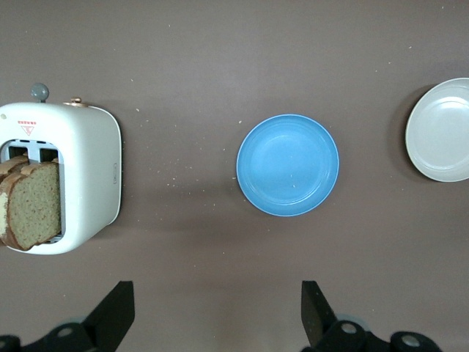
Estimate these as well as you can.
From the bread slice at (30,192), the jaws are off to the right as seen in the photo.
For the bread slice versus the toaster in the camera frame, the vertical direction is down.
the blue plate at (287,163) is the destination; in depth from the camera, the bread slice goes farther
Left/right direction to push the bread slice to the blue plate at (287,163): right.
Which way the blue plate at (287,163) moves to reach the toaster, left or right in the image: left.
